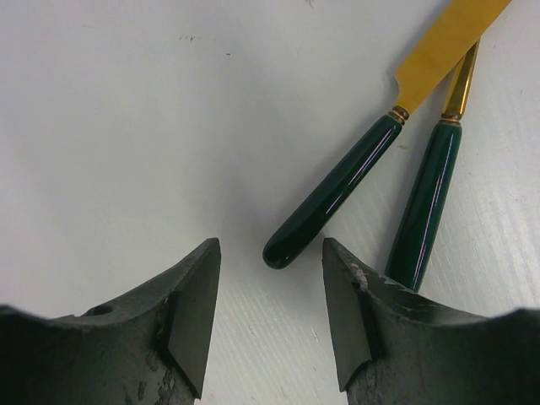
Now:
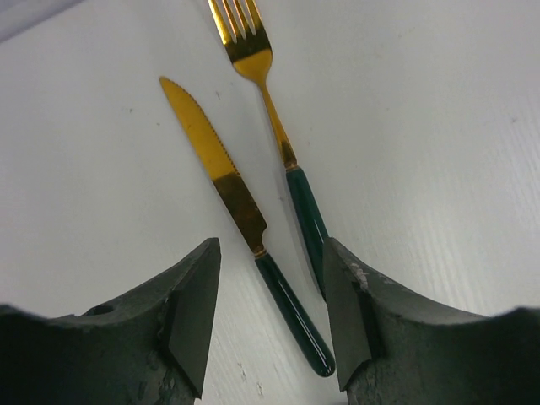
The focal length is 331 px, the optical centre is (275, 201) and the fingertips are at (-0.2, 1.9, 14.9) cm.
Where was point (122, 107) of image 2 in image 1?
[180, 36]
